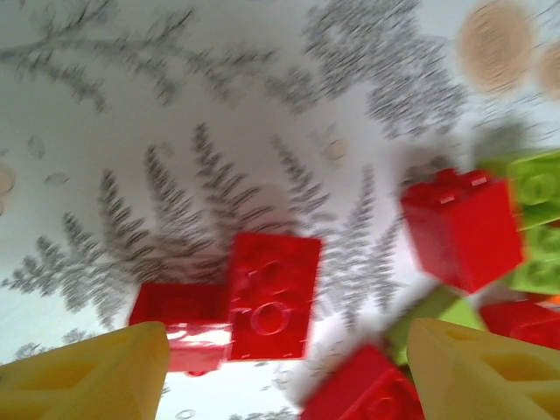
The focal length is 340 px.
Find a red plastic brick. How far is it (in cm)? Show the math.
Pixel: (273, 267)
Endpoints: (266, 359), (276, 234)
Span in the image = sqrt((276 - 266)^2 + (359 - 234)^2) = 125 px
Actual span ≈ 4.7 cm
Depth = focal length * actual span / span in the image = 340 * 4.7 / 125 = 12.8 cm
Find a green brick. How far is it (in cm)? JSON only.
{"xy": [442, 305], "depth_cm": 16.0}
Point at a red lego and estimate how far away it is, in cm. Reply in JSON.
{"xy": [458, 214], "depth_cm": 12.7}
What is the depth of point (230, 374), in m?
0.148
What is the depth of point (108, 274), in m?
0.129
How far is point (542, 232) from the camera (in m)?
0.156
